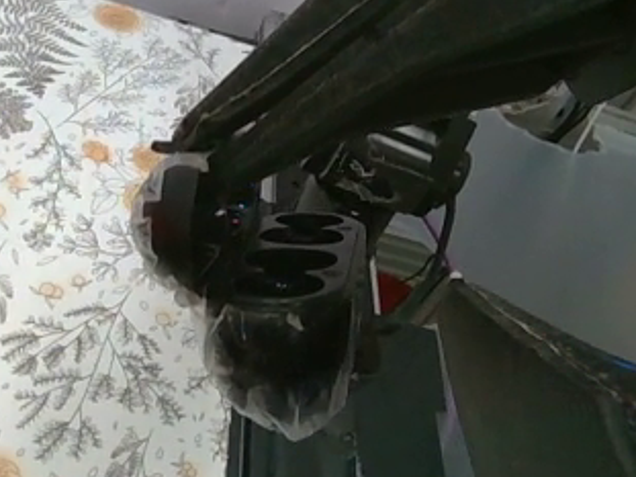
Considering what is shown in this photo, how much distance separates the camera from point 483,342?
0.132 metres

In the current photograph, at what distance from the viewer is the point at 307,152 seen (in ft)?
0.441

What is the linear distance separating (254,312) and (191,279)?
0.011 meters

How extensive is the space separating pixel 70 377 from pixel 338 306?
1.084 ft

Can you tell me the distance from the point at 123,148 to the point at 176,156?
1.468 ft

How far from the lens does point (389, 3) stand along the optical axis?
122 mm

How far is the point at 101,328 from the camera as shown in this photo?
450 millimetres

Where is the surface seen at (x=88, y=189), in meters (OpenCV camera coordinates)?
(-0.152, -0.032, 0.518)

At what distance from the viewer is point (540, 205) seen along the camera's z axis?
0.718 metres

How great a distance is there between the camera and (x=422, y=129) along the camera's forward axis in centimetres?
45.5

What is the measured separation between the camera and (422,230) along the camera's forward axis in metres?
0.609

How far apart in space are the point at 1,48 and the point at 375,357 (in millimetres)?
357

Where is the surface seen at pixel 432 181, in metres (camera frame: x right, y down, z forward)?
(0.063, -0.033, 0.462)

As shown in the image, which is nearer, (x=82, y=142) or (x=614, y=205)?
(x=82, y=142)

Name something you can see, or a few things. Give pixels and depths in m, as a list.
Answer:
- case (283, 281): 0.131 m

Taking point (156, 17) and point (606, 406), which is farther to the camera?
point (156, 17)

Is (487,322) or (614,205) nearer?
(487,322)

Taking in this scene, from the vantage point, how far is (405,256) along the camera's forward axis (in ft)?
1.912
